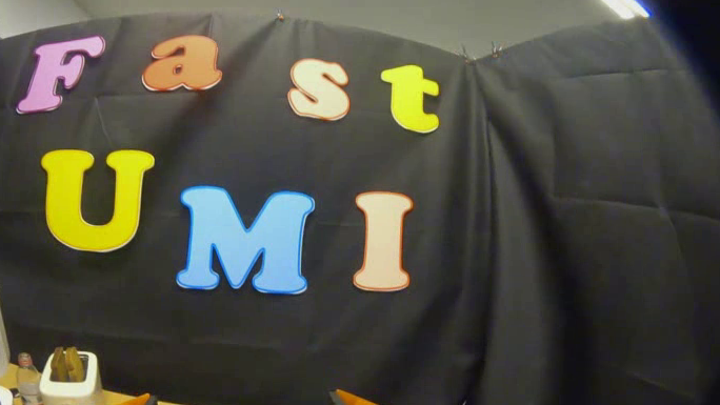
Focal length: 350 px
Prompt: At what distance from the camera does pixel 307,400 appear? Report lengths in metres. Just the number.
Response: 0.803

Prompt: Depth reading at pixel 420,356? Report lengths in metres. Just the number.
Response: 0.909

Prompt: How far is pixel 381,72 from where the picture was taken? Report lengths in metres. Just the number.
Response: 1.043

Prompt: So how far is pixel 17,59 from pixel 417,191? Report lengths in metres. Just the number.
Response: 1.336

